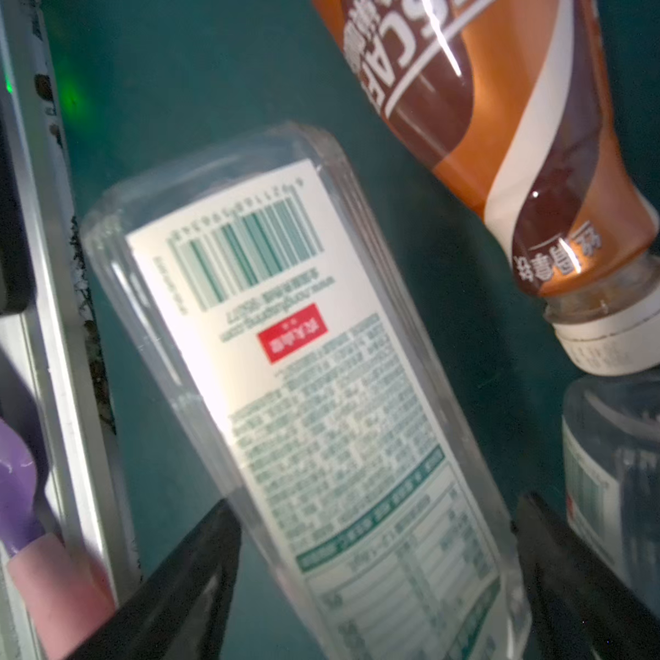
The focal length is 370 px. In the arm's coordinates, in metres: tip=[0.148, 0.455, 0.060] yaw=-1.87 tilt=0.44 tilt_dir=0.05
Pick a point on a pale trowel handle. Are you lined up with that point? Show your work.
Pale trowel handle: at (70, 606)
Spot straight below the gripper: (367, 514)
Gap right in the image ≈ -0.129 m
Gap up in the image ≈ -0.069 m
Image right, in the arm's axes = (cos(yaw), sin(yaw)) = (cos(-1.87), sin(-1.87)) = (-0.295, -0.956)
Image up, in the arm's axes = (-sin(yaw), cos(yaw)) = (0.956, -0.295)
Move = gap right · image right + gap up · image up = -0.129 · (-0.295, -0.956) + (-0.069) · (0.956, -0.295) = (-0.028, 0.144) m
New position = tip + move = (0.148, 0.455) + (-0.028, 0.144) = (0.120, 0.599) m
Distance to move = √((-0.028)² + 0.144²) = 0.147 m
Lined up (within 0.02 m)? 0.147 ≥ 0.02, so no
